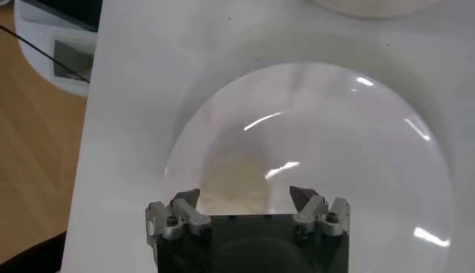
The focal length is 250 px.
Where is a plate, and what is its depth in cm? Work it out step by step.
Location: (306, 126)
Edge pixels: (198, 109), (451, 211)
Size in the image = √((451 - 198)² + (211 - 109)²) = 273 px
Actual size ≈ 29.4 cm
Distance = focal length · actual size / size in the image = 250 · 29.4 / 273 = 26.9 cm
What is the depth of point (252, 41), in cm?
29.2
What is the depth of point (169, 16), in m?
0.30
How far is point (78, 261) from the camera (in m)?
0.31
